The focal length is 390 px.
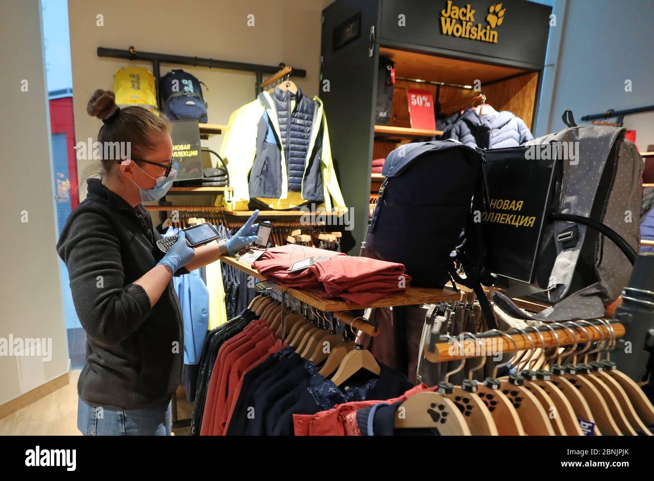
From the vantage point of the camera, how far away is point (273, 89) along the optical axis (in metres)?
2.87

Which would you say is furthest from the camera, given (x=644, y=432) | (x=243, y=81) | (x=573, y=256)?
(x=243, y=81)

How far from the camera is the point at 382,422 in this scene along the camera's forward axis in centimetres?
83

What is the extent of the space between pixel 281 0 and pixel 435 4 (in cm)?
134

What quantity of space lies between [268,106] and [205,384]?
198 centimetres

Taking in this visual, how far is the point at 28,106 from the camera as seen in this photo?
2.54m

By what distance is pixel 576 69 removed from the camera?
442 centimetres

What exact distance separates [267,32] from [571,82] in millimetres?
3540

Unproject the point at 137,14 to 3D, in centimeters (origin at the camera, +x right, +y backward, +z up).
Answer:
(-139, -285, 166)

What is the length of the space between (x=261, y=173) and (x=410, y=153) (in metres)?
1.80

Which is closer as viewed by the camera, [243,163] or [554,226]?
[554,226]

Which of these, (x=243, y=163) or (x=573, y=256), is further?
(x=243, y=163)

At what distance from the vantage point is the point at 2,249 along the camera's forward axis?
2.41m

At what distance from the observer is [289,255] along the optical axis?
143cm

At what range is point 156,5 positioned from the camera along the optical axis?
2.89 m

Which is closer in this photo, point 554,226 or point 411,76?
point 554,226

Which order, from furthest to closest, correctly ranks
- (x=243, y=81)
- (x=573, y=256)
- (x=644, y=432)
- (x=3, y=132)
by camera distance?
(x=243, y=81)
(x=3, y=132)
(x=573, y=256)
(x=644, y=432)

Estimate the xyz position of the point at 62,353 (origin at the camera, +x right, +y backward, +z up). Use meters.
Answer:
(-1.95, -2.85, -0.83)

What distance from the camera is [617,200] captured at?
1079 mm

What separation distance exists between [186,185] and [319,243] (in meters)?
1.08

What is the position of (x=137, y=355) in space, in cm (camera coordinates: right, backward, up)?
(-59, -121, -36)

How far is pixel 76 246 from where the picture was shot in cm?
104

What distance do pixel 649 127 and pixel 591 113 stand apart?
58 centimetres
